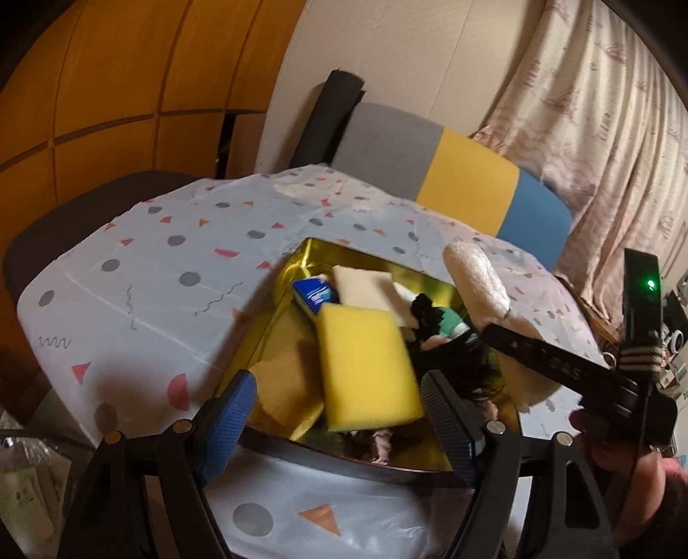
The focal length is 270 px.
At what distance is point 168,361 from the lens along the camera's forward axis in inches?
8.26

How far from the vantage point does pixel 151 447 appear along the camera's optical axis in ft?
0.196

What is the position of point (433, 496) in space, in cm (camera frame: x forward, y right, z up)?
(17.9, 8.6, -17.6)

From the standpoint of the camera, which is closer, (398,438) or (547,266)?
(398,438)

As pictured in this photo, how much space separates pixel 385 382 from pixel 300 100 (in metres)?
1.446

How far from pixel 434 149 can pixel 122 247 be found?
1.069 m

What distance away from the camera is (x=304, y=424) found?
16.7 centimetres

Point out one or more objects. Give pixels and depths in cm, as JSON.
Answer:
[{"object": "small blue packet", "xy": [312, 295], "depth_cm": 29.9}, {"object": "yellow sponge", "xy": [366, 366], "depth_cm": 18.8}]

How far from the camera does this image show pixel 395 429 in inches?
8.03

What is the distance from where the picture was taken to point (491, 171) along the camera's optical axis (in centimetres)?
87.0

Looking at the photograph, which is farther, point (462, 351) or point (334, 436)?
point (462, 351)

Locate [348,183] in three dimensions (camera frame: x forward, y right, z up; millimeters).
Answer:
(794, 32, 376)

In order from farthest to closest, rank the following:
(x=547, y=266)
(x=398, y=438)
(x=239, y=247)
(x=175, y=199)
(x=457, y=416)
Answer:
1. (x=547, y=266)
2. (x=175, y=199)
3. (x=239, y=247)
4. (x=398, y=438)
5. (x=457, y=416)

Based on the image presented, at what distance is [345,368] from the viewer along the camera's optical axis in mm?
180

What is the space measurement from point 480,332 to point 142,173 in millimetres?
859

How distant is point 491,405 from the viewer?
0.222 m

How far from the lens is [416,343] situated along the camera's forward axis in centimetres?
28.3

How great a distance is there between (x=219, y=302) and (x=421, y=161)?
0.967m
